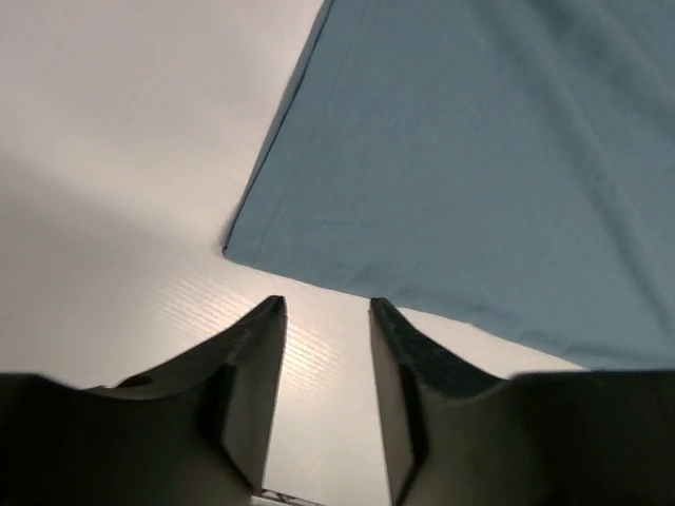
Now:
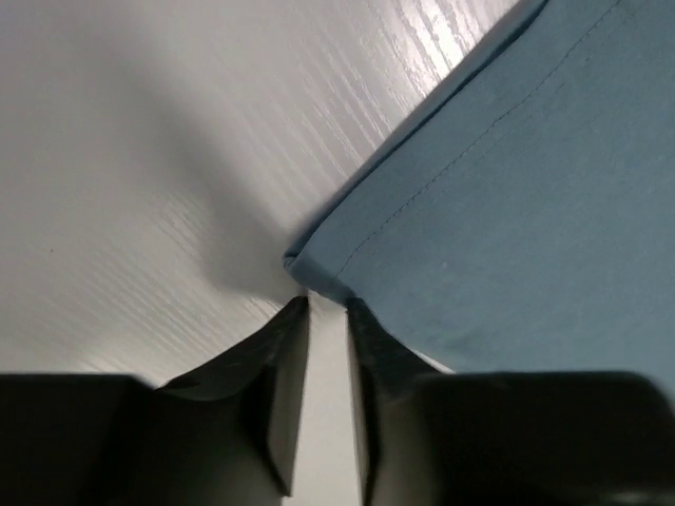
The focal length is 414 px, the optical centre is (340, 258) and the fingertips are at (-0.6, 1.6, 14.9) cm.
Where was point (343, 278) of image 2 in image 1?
[263, 253]
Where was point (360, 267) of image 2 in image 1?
[271, 242]
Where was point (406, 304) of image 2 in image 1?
[313, 259]
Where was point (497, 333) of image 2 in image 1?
[386, 262]
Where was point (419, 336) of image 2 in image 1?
[332, 279]
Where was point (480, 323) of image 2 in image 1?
[370, 258]
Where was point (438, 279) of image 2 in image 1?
[326, 238]
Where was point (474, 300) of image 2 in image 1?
[357, 244]
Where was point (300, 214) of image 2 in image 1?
[221, 222]
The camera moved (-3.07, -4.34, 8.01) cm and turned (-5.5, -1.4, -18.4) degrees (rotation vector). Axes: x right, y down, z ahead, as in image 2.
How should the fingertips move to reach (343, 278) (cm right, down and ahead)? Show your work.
Match in image 1: (263, 253)
Lens distortion: small
Corrected for the turn = (263, 253) rotated by (5.5, 1.4, 18.4) degrees = (285, 191)
Parallax in y = 191 - 278 = -87 px
Pixels from centre = 191 - 258 = -67 px
Depth = (focal length · move down - pixels from centre · move ahead) / parallax = (414 · (-4.34) - (-67) · 8.01) / (-87) = (-1796.76 - (-536.67)) / (-87) = -1260.09 / (-87) = 14.5 cm
Right of the camera = (x - centre x) · depth / focal length = (343 - 340) · 14.5 / 414 = 0.1 cm
Down from the camera = (y - centre y) · depth / focal length = (278 - 258) · 14.5 / 414 = 0.7 cm
From the fingertips = (right, down, depth) - fingertips = (0.1, 0.7, 14.5) - (-0.6, 1.6, 14.9) = (0.7, -0.9, -0.4) cm
If I closed now, would that point be between the fingertips? yes
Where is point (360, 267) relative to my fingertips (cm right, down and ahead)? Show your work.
Match in image 1: (271, 242)
Lens distortion: small
Corrected for the turn = (271, 242) rotated by (5.5, 1.4, 18.4) degrees = (295, 183)
Parallax in y = 183 - 267 = -84 px
Pixels from centre = 183 - 258 = -75 px
Depth = (focal length · move down - pixels from centre · move ahead) / parallax = (414 · (-4.34) - (-75) · 8.01) / (-84) = (-1796.76 - (-600.75)) / (-84) = -1196.01 / (-84) = 14.2 cm
Right of the camera = (x - centre x) · depth / focal length = (360 - 340) · 14.2 / 414 = 0.7 cm
Down from the camera = (y - centre y) · depth / focal length = (267 - 258) · 14.2 / 414 = 0.3 cm
From the fingertips = (right, down, depth) - fingertips = (0.7, 0.3, 14.2) - (-0.6, 1.6, 14.9) = (1.3, -1.3, -0.7) cm
If I closed now, would that point be between the fingertips? maybe
